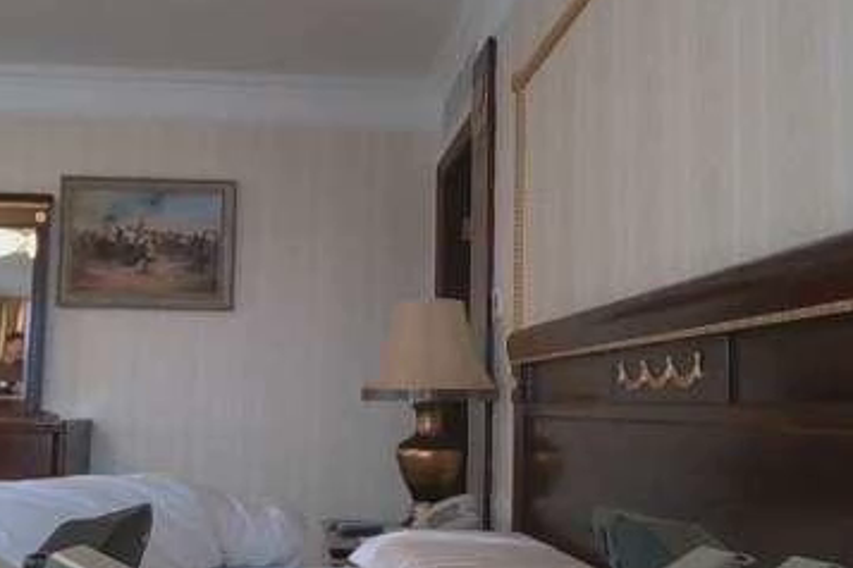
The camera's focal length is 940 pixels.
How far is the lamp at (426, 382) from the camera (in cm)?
284.1
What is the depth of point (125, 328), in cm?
401.9
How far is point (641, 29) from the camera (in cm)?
176.4
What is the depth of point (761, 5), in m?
1.31
